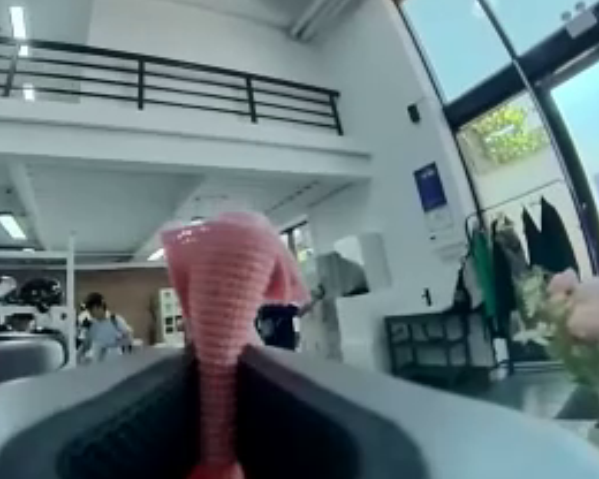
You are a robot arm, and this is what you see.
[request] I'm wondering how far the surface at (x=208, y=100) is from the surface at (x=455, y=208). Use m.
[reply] 2.77
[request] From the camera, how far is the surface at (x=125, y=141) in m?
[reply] 2.56
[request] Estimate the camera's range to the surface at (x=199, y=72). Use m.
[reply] 3.45
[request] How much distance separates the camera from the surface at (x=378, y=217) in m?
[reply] 4.11
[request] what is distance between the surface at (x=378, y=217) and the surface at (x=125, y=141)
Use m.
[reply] 2.89
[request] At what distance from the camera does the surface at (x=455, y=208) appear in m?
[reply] 3.33
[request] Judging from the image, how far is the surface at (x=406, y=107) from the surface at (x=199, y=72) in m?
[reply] 2.36
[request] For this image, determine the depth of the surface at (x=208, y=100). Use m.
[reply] 3.44
